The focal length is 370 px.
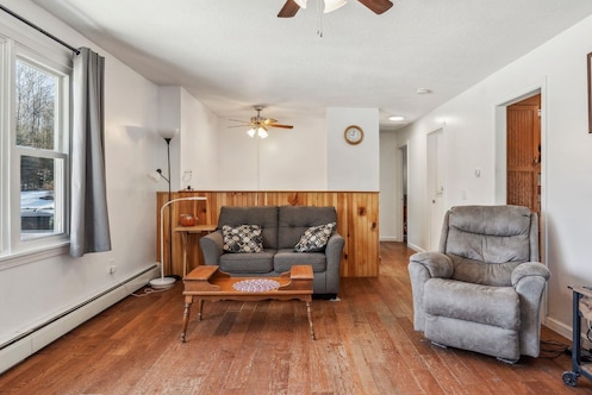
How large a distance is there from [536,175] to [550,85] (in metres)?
1.41

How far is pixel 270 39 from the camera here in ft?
10.3

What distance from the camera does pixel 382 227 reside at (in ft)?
25.8

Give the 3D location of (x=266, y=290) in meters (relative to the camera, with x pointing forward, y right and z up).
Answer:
(2.71, -0.22, -0.70)

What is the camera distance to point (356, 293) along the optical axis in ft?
13.1

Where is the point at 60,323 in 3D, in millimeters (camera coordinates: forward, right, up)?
(2693, -1756, -939)

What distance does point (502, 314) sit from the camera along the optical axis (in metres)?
2.25

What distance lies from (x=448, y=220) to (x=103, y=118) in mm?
3092

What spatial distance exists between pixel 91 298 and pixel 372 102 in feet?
13.6

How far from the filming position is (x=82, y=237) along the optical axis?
283cm

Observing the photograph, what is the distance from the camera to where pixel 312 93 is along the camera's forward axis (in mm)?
4815

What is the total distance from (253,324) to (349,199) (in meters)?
2.27

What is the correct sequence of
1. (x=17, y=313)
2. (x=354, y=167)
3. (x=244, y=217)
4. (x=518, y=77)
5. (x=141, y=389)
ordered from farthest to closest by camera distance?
(x=354, y=167), (x=244, y=217), (x=518, y=77), (x=17, y=313), (x=141, y=389)

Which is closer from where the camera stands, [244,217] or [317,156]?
[244,217]

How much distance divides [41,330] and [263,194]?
9.07 ft

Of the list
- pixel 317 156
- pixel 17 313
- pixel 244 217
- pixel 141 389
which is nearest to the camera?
pixel 141 389

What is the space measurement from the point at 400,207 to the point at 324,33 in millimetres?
5397

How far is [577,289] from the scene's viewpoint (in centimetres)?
207

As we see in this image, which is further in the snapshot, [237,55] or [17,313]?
[237,55]

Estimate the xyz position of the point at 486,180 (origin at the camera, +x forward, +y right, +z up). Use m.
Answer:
(4.00, 2.08, 0.18)

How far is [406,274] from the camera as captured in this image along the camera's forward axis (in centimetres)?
487

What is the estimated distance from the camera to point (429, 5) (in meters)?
2.54
